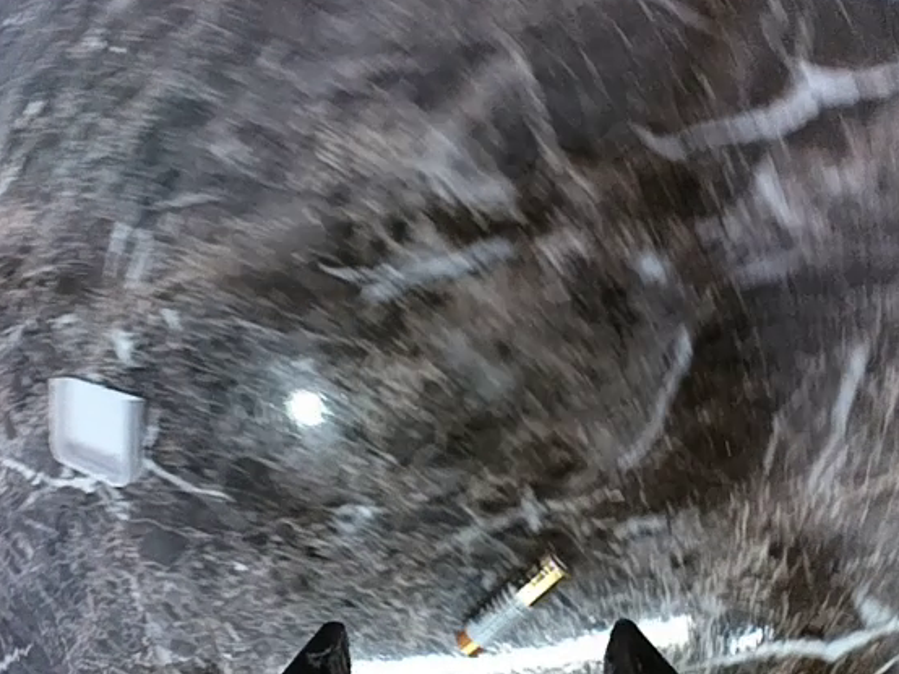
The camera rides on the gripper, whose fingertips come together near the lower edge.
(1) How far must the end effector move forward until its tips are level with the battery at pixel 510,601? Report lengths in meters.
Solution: 0.044 meters.
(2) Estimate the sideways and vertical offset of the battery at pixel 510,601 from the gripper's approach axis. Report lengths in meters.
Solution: 0.010 meters right, 0.038 meters down.
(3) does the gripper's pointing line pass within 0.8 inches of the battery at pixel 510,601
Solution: Nope.
